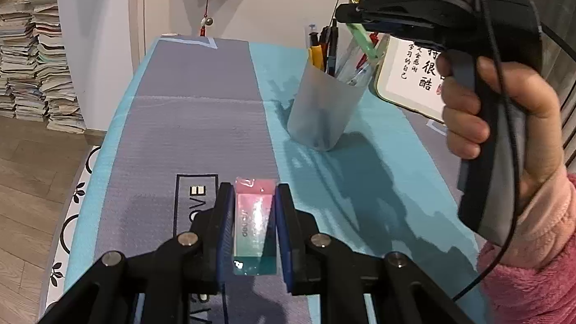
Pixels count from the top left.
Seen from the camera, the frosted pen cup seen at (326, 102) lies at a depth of 24.6 cm.
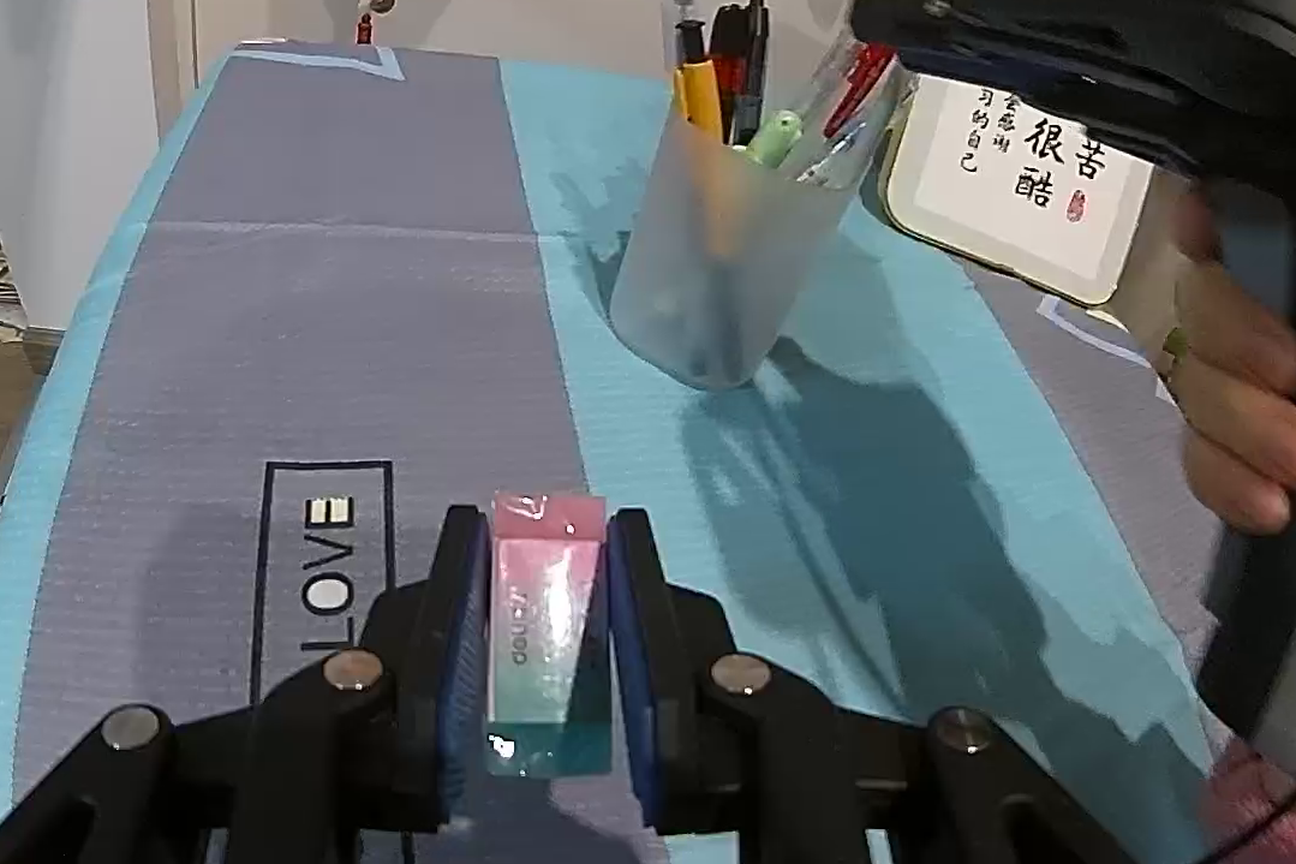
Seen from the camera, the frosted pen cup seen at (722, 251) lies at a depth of 23.5 cm.
